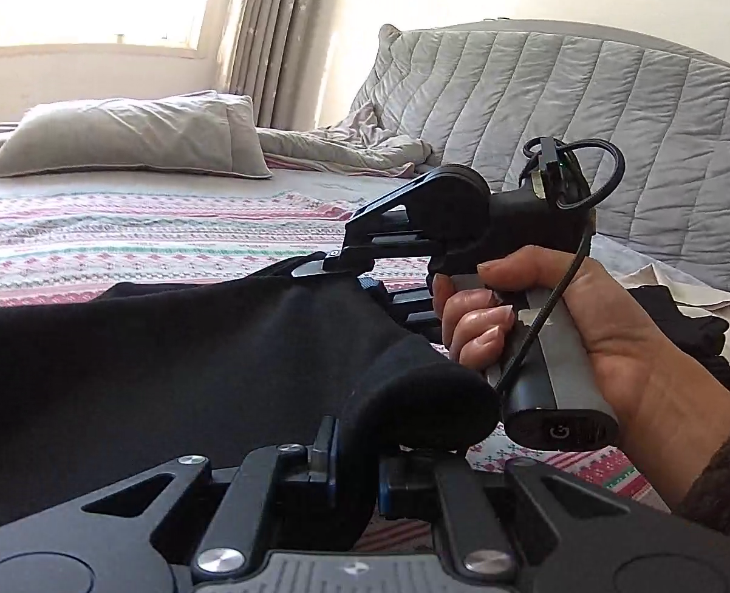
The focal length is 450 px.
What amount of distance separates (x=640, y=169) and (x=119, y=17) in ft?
8.406

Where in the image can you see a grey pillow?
(127,138)

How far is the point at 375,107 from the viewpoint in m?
1.663

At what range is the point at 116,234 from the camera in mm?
463

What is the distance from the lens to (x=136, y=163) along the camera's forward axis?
2.678 ft

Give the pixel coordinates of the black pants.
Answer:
(139, 372)

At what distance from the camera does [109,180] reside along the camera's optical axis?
72.7cm

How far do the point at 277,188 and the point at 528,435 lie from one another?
792 millimetres

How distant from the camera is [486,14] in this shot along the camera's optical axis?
1358mm

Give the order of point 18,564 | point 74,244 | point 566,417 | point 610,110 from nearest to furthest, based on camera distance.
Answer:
point 18,564
point 566,417
point 74,244
point 610,110

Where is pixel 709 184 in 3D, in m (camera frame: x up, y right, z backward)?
(0.251, 0.730, -0.738)

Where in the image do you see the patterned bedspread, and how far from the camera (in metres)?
(66,238), 0.426 metres

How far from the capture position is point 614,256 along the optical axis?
87.4 cm

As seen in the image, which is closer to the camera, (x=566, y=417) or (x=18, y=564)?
(x=18, y=564)

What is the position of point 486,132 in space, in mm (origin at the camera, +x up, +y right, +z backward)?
(489, 358, -1250)

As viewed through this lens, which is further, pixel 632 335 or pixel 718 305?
pixel 718 305

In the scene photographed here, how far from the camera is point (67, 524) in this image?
0.191 feet

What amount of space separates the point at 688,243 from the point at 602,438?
86.7 centimetres

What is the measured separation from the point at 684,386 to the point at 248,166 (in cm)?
92.1

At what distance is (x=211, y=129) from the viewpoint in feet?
2.959

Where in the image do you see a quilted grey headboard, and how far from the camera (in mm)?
(613, 129), 935 mm
